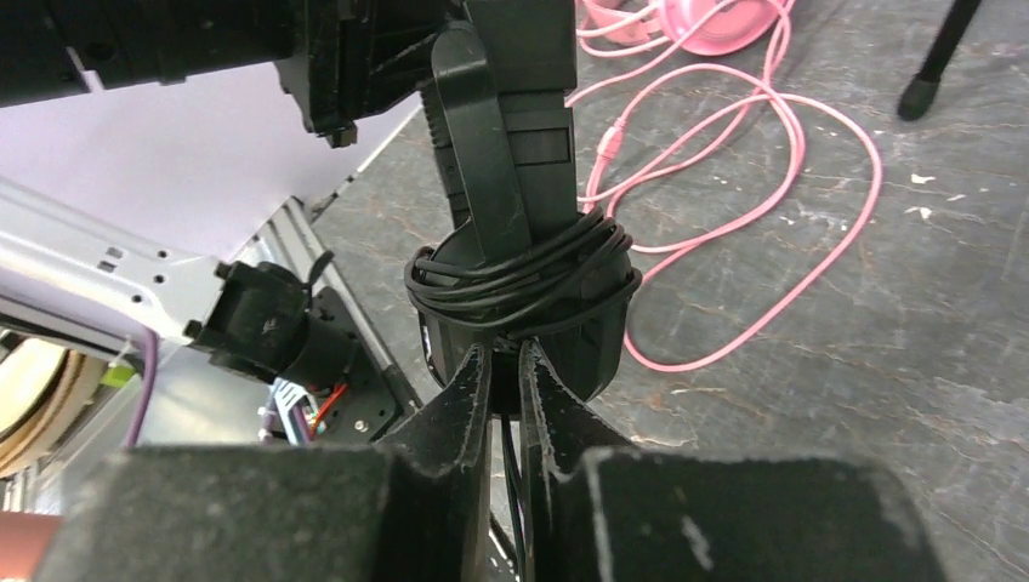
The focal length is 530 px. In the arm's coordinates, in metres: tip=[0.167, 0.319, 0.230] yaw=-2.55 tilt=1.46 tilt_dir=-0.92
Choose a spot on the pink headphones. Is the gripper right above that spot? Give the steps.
Pink headphones: at (734, 27)
Where the gripper would land: (506, 351)
Gap right in the picture ≈ 0.105 m
Gap up in the picture ≈ 0.329 m
Picture right, in the arm's axes = (cos(yaw), sin(yaw)) = (cos(-2.55), sin(-2.55)) = (-0.830, -0.558)
Picture up, in the arm's axes = (-sin(yaw), cos(yaw)) = (0.558, -0.830)
Move = gap right * picture right + gap up * picture up = 0.105 * (-0.830, -0.558) + 0.329 * (0.558, -0.830) = (0.096, -0.332) m
Target = tip + move = (0.167, 0.319) + (0.096, -0.332) = (0.263, -0.013) m
Distance to move = sqrt(0.096^2 + (-0.332)^2) = 0.346 m
Lined up (within 0.02 m)? 0.346 >= 0.02, so no
